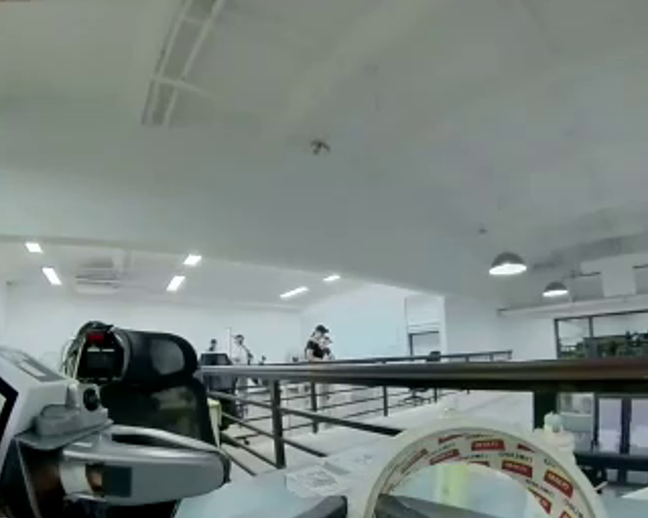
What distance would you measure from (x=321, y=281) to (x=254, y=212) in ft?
10.362

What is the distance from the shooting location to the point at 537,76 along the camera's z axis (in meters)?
2.581

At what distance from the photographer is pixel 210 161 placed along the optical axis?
3382 mm

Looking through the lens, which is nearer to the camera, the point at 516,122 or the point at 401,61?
the point at 401,61

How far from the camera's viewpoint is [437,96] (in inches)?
118.29

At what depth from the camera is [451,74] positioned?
276.1 centimetres

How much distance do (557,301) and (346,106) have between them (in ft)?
19.129

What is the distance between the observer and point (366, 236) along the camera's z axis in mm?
4426

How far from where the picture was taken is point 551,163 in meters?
3.597

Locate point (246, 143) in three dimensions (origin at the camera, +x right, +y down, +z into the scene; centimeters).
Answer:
(-86.6, -131.6, 352.4)

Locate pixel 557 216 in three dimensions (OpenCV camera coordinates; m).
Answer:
(3.943, -0.943, 4.560)

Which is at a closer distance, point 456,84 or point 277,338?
point 456,84

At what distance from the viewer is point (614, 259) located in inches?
173.00

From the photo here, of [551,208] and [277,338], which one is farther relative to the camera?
[277,338]

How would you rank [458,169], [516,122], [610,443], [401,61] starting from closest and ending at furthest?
[401,61] → [516,122] → [458,169] → [610,443]

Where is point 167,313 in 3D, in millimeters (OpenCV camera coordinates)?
(-3590, 1111, 6696)

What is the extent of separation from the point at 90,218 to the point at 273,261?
6.726 feet

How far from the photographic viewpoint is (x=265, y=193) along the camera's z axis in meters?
3.712

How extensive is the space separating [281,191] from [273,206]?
0.195 meters

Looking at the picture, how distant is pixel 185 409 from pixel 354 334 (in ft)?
18.240

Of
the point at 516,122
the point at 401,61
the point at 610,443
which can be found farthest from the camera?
the point at 610,443

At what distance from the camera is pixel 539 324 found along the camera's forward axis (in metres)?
6.015

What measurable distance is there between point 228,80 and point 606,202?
217.24 inches
